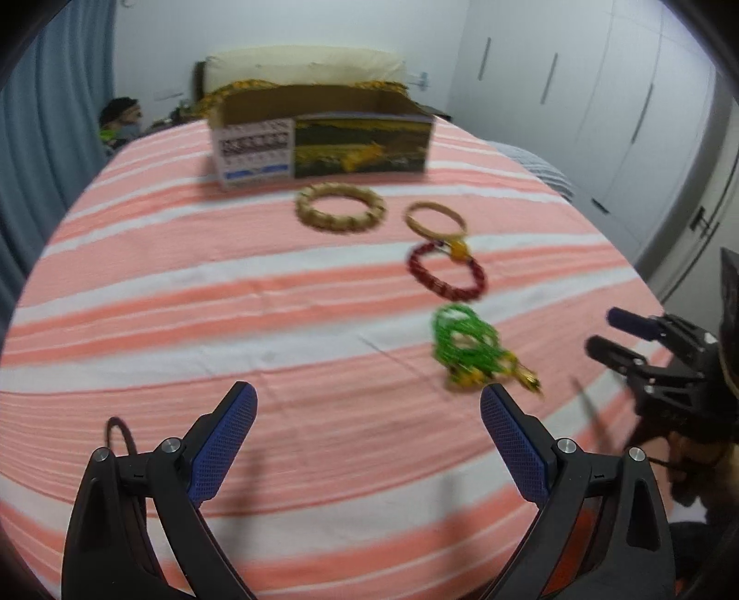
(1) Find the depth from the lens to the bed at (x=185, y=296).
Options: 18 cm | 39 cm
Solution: 18 cm
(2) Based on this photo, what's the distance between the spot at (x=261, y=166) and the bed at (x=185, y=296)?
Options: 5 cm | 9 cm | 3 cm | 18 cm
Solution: 18 cm
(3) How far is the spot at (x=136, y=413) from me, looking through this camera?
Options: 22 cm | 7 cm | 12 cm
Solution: 12 cm
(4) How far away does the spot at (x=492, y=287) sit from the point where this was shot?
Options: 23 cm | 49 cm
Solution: 23 cm
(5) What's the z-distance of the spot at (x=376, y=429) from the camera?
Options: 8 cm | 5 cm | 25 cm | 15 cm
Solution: 15 cm
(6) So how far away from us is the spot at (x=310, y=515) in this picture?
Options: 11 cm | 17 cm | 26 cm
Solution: 11 cm
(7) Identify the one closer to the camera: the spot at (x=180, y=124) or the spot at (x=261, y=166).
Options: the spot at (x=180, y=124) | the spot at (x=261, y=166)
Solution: the spot at (x=261, y=166)
